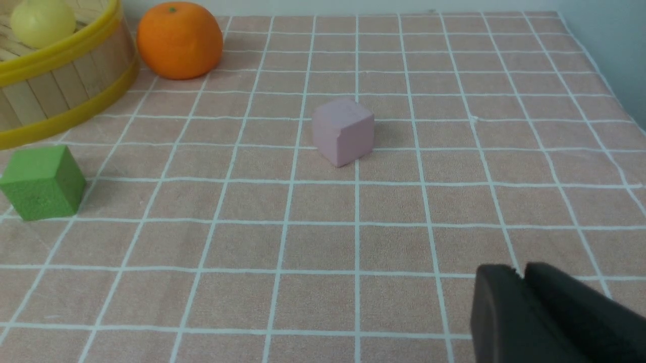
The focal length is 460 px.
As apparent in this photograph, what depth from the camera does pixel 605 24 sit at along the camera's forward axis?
53.0 centimetres

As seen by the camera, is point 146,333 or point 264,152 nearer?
point 146,333

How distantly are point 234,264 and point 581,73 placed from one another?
381mm

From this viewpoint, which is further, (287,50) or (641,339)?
(287,50)

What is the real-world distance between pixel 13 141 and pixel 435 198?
1.126ft

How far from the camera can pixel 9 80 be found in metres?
0.347

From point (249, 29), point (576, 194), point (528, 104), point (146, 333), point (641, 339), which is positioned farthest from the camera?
point (249, 29)

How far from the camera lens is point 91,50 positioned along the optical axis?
1.268ft

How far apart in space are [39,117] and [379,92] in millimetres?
293

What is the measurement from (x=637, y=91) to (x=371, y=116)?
0.396 m

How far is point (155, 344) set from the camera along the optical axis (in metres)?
0.253

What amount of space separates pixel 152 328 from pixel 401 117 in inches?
10.22

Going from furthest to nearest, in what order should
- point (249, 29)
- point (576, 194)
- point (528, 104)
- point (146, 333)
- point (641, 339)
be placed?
point (249, 29), point (528, 104), point (576, 194), point (146, 333), point (641, 339)

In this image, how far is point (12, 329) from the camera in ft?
0.857

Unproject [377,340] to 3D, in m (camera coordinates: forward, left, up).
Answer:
(0.252, -0.030, -0.085)

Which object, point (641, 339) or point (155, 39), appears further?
point (155, 39)

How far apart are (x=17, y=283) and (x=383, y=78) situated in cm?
34.1

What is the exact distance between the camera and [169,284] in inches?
11.08

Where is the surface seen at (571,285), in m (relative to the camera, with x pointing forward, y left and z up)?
(0.104, -0.056, -0.022)

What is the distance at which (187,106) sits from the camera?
16.60 inches

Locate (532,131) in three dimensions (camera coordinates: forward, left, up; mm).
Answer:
(384, -175, 46)

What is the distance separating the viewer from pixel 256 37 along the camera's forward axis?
51.7 centimetres

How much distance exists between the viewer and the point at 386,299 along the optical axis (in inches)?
10.66
